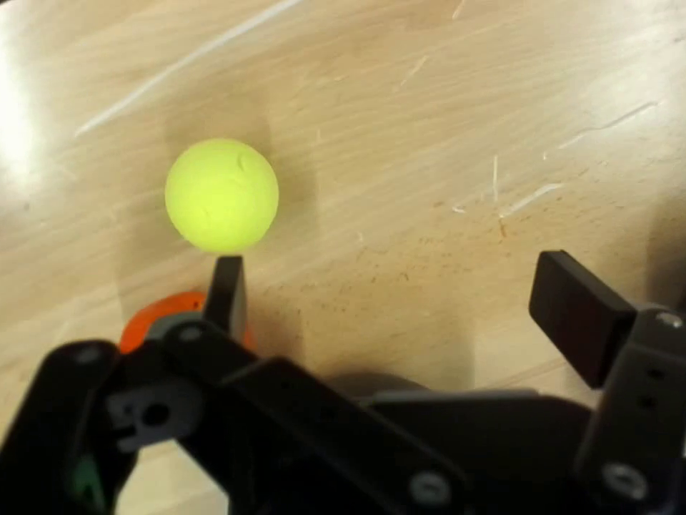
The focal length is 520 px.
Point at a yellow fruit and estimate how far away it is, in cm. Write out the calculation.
Position in the image: (222, 194)
Edge pixels: (176, 161), (267, 230)
Size in the image = √((267 − 176)² + (230 − 161)²) = 114 px
Real size ≈ 5.7 cm
Distance from the camera = focal length × real size ÷ size in the image = 520 × 5.7 ÷ 114 = 26.0 cm
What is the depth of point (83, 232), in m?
0.32
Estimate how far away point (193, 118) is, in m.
0.30
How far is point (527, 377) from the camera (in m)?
0.34
